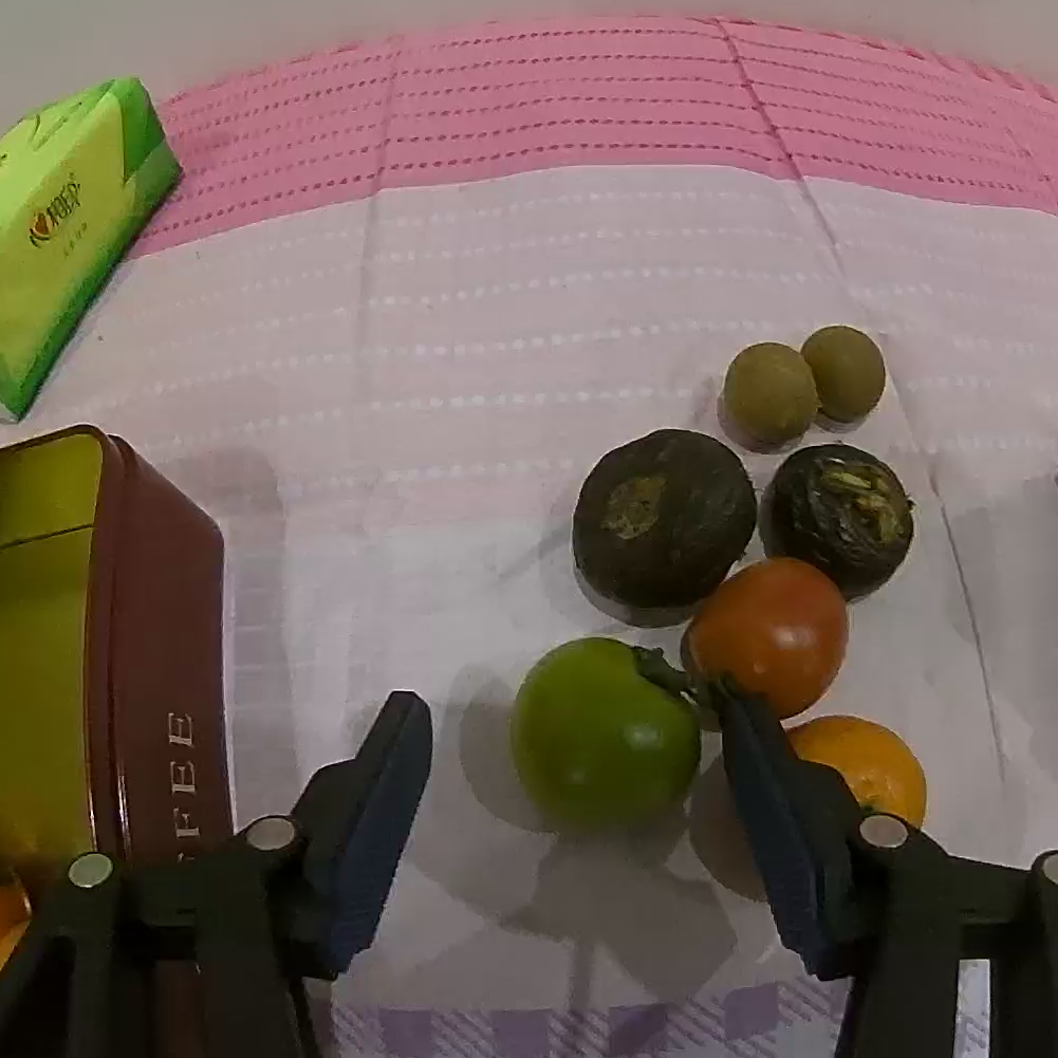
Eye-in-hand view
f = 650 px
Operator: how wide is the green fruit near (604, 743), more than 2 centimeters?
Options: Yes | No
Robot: Yes
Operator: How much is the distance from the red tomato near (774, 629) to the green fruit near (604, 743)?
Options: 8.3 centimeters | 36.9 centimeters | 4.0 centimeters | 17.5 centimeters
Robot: 4.0 centimeters
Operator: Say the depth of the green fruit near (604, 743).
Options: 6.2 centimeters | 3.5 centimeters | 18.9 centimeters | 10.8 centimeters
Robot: 10.8 centimeters
